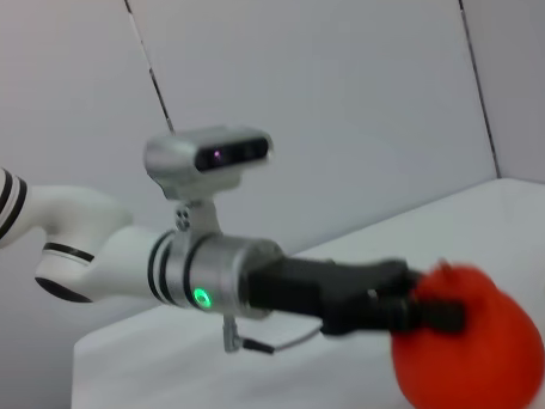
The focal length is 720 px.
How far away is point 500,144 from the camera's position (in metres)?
0.98

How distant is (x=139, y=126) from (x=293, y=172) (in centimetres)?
20.2

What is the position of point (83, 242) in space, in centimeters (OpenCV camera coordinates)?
(-14.6, 2.9, 56.8)

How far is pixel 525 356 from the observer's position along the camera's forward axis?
0.39 metres

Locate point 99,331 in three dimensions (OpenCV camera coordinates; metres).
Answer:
(-0.206, 0.153, 0.876)

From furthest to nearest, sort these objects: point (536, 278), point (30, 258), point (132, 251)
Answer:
point (30, 258), point (536, 278), point (132, 251)

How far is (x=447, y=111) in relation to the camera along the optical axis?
97.8cm

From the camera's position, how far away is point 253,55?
2.987ft

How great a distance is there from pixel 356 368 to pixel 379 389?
46 mm

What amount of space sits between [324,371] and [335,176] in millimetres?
406

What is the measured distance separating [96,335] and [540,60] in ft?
2.00

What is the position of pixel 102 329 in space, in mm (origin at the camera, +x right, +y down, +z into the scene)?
(-205, 151, 883)

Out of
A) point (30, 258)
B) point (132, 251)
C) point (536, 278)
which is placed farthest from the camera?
point (30, 258)

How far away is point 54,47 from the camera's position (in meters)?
0.86

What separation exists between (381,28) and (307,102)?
13.6 cm

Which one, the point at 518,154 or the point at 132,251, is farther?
the point at 518,154

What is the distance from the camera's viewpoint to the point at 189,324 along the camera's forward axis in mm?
803

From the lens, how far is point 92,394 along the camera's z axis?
0.70m

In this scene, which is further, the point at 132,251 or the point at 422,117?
the point at 422,117

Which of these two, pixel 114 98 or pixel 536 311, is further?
pixel 114 98

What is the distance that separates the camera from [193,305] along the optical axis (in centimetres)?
51.7

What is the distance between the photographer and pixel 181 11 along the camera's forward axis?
885 millimetres

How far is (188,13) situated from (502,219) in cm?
44.4
